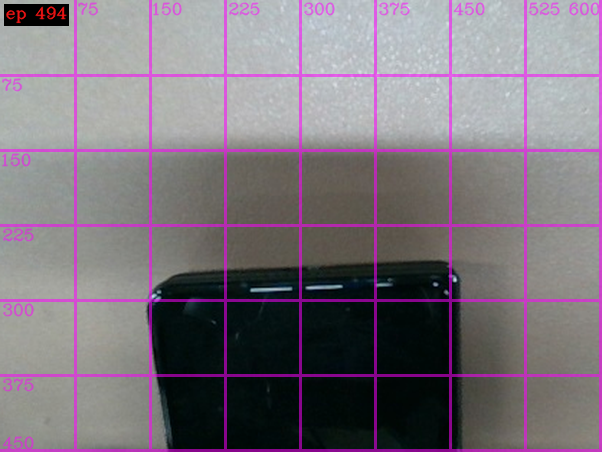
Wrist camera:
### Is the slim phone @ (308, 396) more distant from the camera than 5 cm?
Yes

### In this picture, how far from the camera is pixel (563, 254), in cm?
12.3 cm

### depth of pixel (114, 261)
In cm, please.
13.8 cm

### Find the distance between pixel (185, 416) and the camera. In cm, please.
13.2 cm

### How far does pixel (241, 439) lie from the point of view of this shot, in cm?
13.1 cm

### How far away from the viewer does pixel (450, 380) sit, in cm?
12.1 cm

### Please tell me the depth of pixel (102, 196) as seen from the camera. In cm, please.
13.6 cm

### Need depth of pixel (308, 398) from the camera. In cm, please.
12.7 cm

